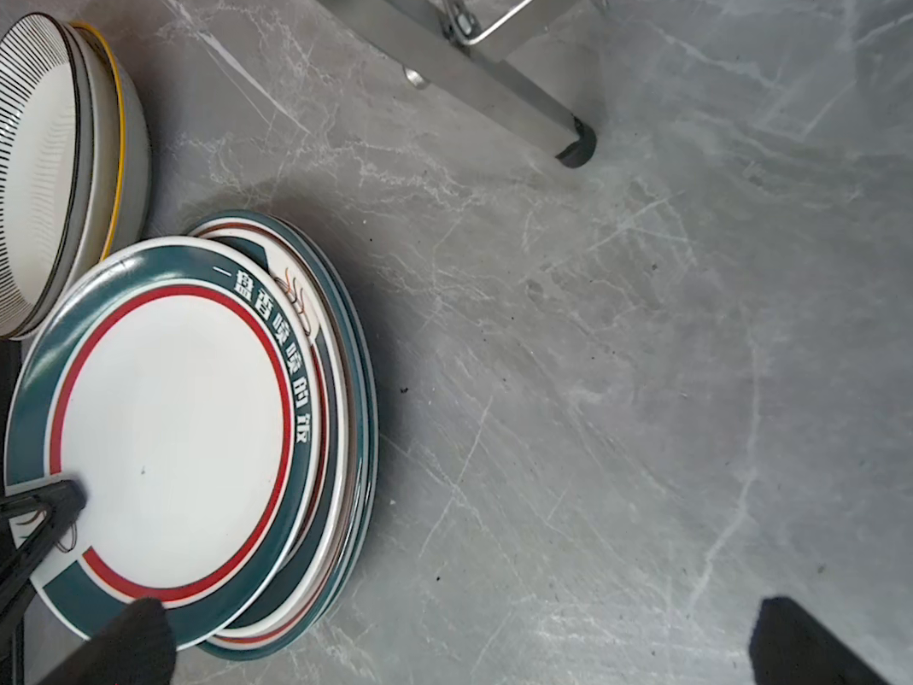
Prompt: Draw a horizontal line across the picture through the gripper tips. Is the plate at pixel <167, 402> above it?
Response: yes

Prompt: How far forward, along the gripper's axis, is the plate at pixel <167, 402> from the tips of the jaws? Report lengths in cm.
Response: 18.8

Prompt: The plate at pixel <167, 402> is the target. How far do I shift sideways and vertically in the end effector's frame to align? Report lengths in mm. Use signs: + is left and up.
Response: (164, -92)

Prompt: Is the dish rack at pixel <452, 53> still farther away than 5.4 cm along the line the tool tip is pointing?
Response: yes

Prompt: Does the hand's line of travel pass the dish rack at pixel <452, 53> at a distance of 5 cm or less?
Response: no

